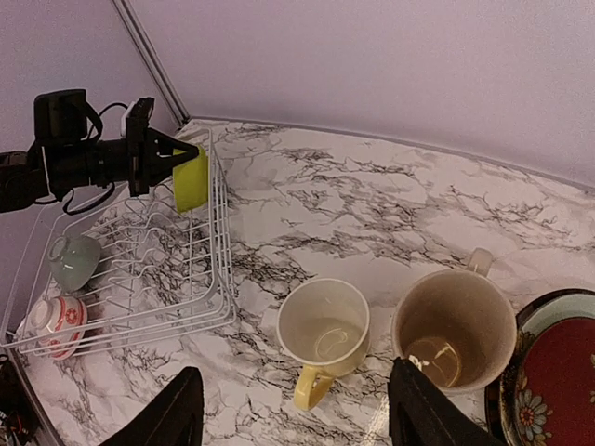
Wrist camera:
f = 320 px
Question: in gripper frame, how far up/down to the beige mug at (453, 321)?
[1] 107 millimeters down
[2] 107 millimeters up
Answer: [1]

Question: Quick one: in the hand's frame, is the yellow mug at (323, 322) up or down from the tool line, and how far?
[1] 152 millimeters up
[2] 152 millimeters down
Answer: [2]

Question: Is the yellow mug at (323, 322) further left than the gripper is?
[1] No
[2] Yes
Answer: [1]

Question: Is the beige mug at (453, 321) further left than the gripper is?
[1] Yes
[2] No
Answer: [2]

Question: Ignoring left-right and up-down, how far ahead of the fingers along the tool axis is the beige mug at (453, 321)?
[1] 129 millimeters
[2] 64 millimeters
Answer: [1]

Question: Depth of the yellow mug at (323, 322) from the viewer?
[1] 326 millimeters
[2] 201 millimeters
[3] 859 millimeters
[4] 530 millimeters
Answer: [1]

